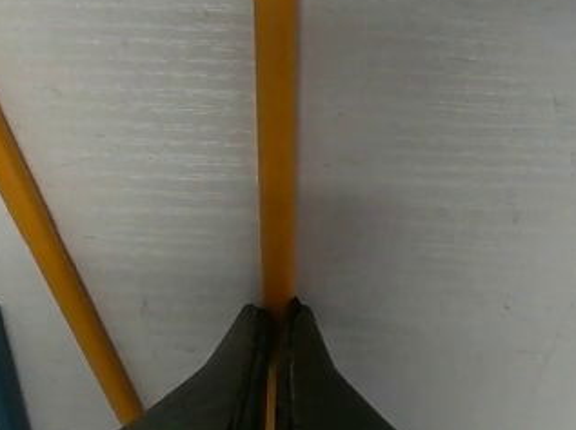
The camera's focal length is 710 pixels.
Which is the closer of the two, the spot at pixel (269, 124) or the spot at pixel (33, 351)?
A: the spot at pixel (33, 351) B: the spot at pixel (269, 124)
=> B
what depth is the spot at pixel (139, 392) at
A: 15.8 cm B: 27.2 cm
=> A
The spot at pixel (260, 298) is how far from the camera?
A: 30.4 cm B: 14.8 cm
=> B
